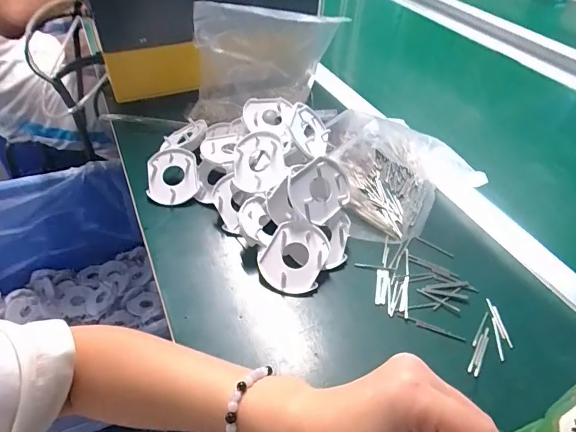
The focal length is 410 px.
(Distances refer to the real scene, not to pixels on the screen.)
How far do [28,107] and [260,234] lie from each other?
33.82 inches

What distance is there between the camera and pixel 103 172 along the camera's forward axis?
78.1 cm

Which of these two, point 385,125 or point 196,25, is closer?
point 385,125

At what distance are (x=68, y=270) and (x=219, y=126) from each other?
0.56m

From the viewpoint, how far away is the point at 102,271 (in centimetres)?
86.8

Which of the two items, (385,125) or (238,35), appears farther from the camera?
(238,35)

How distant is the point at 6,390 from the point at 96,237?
650 mm

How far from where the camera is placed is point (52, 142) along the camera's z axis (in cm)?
106.5

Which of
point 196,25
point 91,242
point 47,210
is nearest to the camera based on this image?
point 196,25

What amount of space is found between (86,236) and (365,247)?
64.0 cm

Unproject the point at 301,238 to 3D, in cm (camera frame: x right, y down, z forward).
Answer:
(1.3, 2.2, 40.0)

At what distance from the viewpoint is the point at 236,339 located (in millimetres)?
356

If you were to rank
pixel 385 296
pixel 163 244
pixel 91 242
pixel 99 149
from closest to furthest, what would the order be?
pixel 385 296, pixel 163 244, pixel 91 242, pixel 99 149

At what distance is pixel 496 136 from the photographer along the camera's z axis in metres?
1.88

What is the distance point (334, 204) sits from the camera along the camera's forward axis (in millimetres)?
418

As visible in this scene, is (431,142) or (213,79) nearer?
(431,142)

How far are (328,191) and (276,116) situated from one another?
0.527 feet

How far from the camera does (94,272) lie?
2.877 feet

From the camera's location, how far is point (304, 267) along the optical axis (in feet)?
1.27

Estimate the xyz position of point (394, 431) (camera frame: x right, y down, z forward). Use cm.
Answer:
(4.7, 9.6, 18.1)

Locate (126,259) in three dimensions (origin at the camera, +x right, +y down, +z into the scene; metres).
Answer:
(-0.355, 0.096, 0.891)

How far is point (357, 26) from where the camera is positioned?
5.521ft

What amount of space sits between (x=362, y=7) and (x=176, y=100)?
4.140 ft
